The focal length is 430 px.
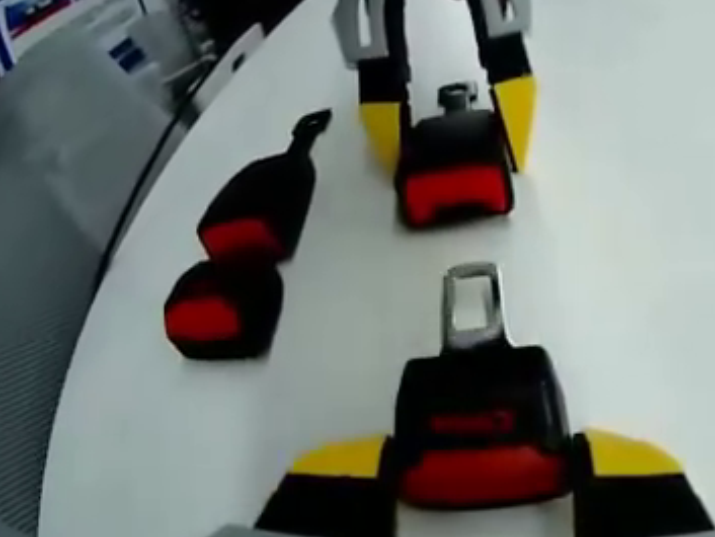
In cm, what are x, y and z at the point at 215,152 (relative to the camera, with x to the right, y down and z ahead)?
(-12.6, -9.5, 34.7)

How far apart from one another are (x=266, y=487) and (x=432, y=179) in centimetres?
14.2

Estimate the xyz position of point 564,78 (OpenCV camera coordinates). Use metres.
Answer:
(0.143, -0.139, 0.260)

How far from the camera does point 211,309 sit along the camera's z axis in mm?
169

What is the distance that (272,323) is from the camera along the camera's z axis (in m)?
0.181

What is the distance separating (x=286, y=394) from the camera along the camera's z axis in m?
0.167

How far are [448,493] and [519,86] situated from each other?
17.2cm

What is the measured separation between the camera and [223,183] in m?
0.304

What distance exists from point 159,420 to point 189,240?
0.409ft

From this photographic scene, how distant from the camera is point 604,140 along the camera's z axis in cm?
20.1

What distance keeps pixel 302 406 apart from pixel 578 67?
294 mm

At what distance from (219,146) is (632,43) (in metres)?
0.372

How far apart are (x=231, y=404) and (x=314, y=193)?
0.431ft

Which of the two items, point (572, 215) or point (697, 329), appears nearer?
point (697, 329)

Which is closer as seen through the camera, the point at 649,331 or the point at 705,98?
the point at 649,331

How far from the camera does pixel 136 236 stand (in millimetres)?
302

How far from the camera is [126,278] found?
0.269 meters

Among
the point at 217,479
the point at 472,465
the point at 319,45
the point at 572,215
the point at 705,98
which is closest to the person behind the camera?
the point at 472,465

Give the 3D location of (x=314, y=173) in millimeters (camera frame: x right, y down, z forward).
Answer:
(-26, -55, 248)

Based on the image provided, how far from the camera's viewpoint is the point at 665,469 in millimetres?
67

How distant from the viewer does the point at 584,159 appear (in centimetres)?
19.7

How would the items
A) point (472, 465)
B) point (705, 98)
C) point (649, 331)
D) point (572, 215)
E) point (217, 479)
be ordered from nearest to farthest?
point (472, 465)
point (649, 331)
point (217, 479)
point (572, 215)
point (705, 98)

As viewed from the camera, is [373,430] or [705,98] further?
[705,98]
